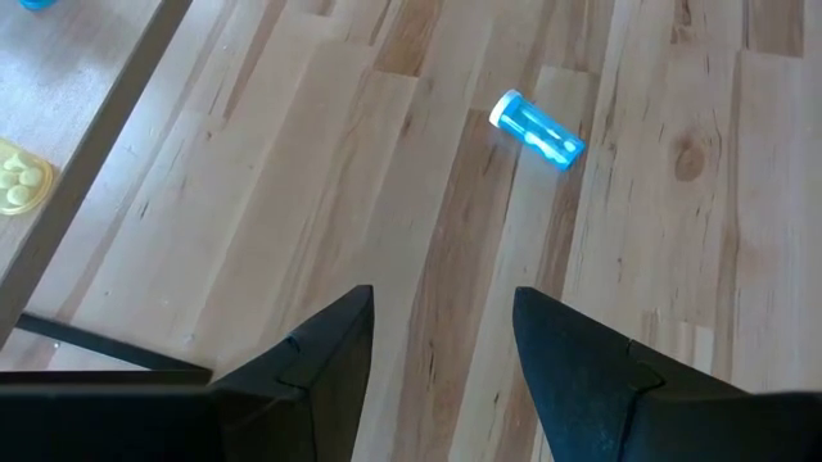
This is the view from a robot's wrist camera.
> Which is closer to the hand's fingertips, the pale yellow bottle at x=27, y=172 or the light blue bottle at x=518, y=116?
the light blue bottle
